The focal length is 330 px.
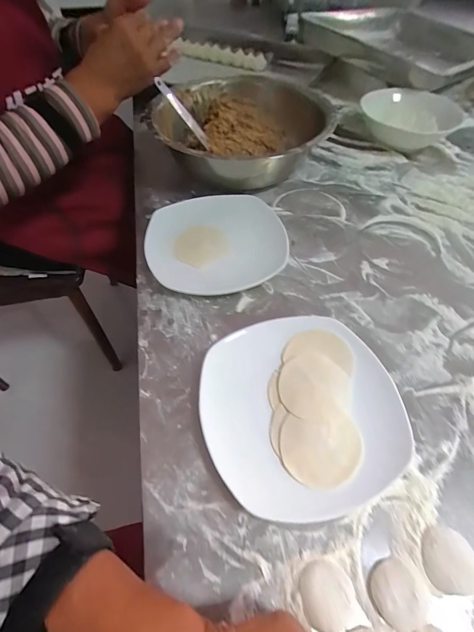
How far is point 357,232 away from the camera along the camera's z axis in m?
0.468

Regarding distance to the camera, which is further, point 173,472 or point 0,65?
point 0,65

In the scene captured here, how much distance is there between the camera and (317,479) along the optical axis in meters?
0.271

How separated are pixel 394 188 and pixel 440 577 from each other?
1.642 ft

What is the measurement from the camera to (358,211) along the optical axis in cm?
49.5

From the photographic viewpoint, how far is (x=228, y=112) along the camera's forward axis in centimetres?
56.3

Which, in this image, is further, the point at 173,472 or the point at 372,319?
the point at 372,319

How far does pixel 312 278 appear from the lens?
0.414 metres

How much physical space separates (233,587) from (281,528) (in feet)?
0.174

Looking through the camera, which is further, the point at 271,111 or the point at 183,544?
the point at 271,111

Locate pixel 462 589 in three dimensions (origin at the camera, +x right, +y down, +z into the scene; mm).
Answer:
(160, 195, 232)

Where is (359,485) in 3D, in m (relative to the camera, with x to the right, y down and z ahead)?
(0.099, 0.137, 0.265)

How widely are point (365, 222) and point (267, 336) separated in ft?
0.856

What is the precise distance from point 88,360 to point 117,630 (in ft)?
3.467

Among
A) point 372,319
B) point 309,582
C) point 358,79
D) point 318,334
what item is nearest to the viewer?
point 309,582

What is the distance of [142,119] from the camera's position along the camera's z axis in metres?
0.655

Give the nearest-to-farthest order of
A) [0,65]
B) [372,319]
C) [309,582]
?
1. [309,582]
2. [372,319]
3. [0,65]

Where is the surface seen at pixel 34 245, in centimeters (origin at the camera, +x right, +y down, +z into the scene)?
(-35.1, -12.2, 56.4)

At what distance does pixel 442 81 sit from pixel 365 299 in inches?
25.29

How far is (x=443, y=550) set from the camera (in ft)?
0.806

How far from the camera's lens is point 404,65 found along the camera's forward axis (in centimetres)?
65.2

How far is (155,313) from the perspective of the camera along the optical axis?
0.386 metres

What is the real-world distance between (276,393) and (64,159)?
406 millimetres
